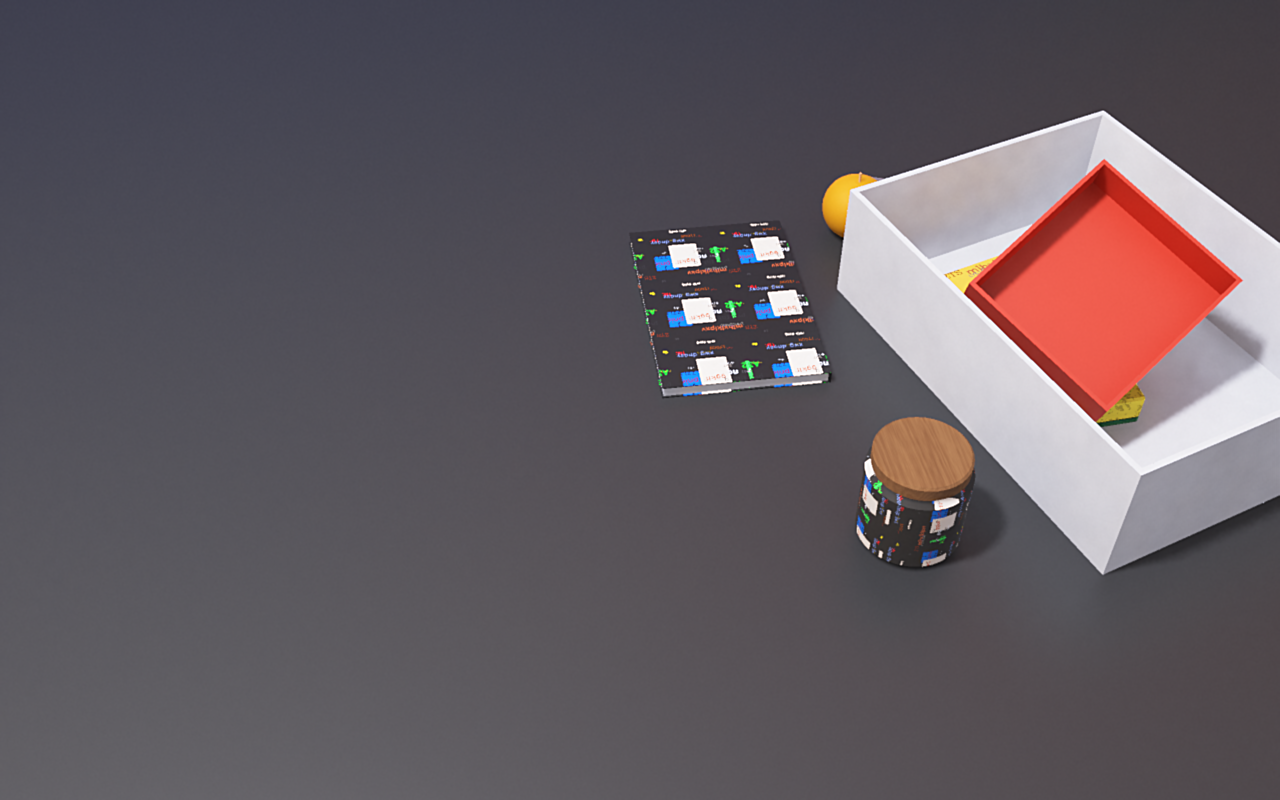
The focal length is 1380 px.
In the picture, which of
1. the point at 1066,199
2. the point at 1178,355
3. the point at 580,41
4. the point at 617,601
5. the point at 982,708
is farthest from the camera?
the point at 580,41

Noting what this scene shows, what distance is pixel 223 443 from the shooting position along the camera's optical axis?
3.990 feet

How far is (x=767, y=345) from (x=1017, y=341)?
228mm

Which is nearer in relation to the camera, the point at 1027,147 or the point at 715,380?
the point at 715,380

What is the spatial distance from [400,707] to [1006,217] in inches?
31.23

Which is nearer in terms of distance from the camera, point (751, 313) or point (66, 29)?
point (751, 313)

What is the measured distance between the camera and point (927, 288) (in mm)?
1217

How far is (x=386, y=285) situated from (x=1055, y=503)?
67.0cm

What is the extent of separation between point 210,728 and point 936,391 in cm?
68.4

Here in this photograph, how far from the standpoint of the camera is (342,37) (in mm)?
1709

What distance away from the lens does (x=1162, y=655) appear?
3.475 feet

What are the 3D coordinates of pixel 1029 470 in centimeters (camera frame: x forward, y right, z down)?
(116.2, 32.9, 6.0)

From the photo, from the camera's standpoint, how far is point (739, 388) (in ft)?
4.151

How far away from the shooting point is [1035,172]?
4.542ft

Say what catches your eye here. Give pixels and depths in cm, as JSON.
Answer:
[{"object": "jar", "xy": [915, 491], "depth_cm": 105.6}]

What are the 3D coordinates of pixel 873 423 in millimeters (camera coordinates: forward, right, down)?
(1235, 210, 21)

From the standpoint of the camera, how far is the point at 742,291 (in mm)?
1345

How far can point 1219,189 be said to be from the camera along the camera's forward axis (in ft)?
4.880
